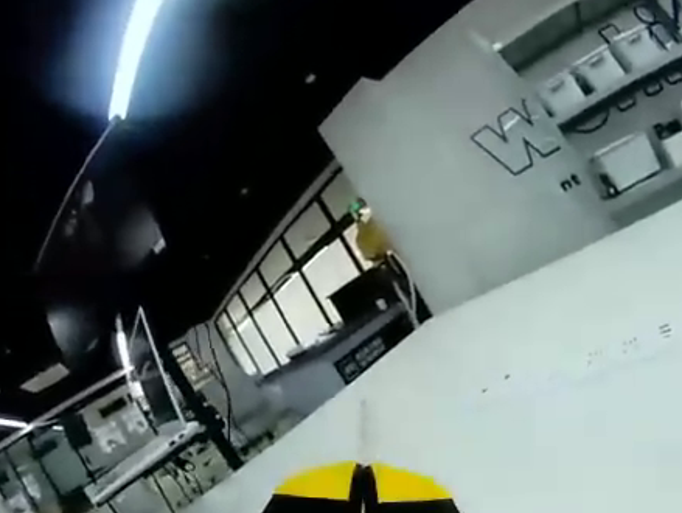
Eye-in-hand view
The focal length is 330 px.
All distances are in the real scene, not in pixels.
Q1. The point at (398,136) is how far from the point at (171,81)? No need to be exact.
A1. about 1.9 m

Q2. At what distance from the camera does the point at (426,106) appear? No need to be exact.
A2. about 2.6 m

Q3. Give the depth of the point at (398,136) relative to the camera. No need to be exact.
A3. about 2.8 m

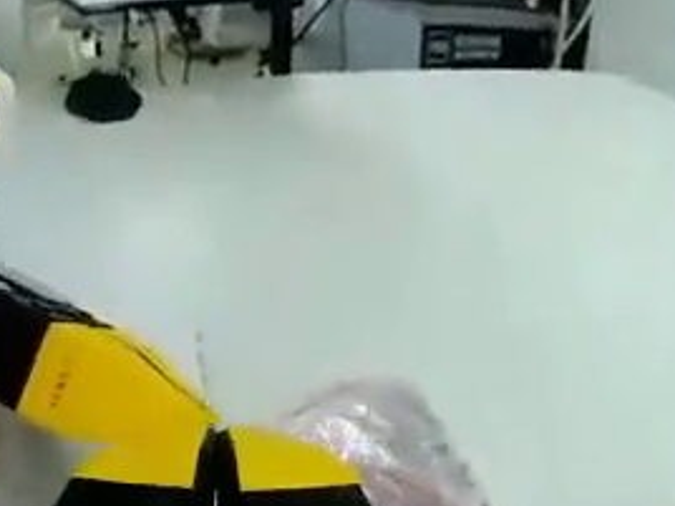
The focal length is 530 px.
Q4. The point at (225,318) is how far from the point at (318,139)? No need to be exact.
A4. about 0.3 m

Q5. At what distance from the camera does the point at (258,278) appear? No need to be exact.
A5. about 0.3 m

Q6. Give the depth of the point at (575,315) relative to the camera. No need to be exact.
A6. about 0.3 m

